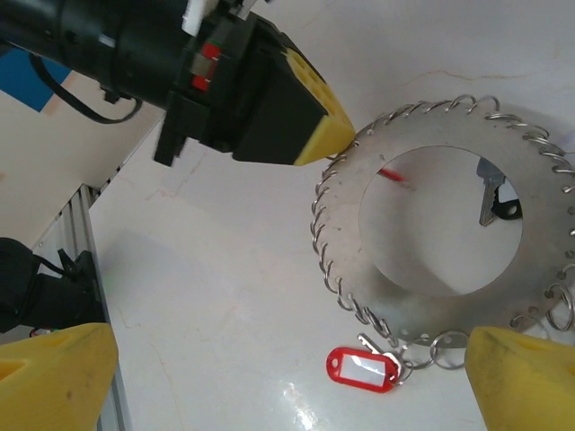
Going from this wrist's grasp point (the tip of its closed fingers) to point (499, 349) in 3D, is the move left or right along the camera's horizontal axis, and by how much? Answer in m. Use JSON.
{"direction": "right", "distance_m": 0.048}

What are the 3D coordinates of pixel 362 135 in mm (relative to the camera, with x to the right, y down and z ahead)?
(47, -49, 216)

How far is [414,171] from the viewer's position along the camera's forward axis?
0.262 m

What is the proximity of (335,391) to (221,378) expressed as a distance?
0.338 feet

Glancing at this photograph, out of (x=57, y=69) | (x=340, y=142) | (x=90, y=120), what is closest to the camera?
(x=340, y=142)

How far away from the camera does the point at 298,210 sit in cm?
31.4

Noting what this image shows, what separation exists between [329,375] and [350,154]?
142 millimetres

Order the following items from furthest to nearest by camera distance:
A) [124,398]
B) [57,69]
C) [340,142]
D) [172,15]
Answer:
[57,69] → [124,398] → [340,142] → [172,15]

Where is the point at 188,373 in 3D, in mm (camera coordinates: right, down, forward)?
(-85, 137, 306)

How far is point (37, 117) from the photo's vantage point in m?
0.593

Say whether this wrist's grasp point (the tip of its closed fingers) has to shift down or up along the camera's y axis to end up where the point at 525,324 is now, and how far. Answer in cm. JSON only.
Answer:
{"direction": "down", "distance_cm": 2.2}

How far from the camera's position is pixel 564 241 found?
0.584 feet

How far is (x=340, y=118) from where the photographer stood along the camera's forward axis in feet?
0.653

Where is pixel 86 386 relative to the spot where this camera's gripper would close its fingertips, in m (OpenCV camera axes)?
(-0.048, 0.007, -0.012)

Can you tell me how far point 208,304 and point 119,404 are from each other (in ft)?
0.449

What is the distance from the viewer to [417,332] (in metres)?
0.192

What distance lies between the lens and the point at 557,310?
0.175 meters

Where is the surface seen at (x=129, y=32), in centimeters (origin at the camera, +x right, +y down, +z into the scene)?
(-7.2, -8.4, 16.1)

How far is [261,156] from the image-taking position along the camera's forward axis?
0.648 ft

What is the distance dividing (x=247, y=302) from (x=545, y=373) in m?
0.253

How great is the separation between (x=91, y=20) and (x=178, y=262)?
27.0 cm

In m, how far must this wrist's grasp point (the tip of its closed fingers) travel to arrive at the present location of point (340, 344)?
0.155

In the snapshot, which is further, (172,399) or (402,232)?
(172,399)

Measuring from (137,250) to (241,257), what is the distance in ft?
0.626

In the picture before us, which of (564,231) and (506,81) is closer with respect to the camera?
(564,231)

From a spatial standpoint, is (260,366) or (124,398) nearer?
(260,366)

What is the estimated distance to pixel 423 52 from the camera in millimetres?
308
